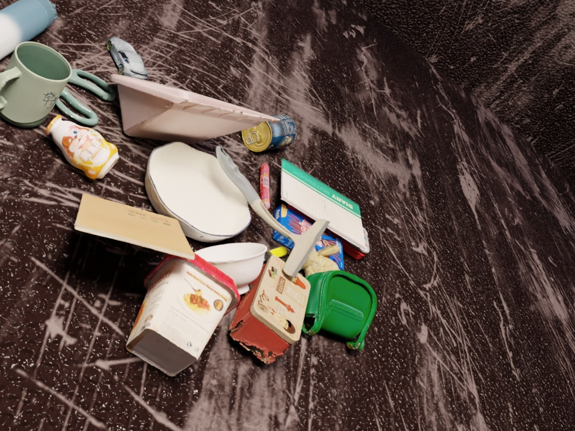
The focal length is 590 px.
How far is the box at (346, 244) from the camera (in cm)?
123.6
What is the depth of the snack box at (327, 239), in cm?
115.3
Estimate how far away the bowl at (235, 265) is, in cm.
90.8
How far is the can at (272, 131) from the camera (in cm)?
129.3
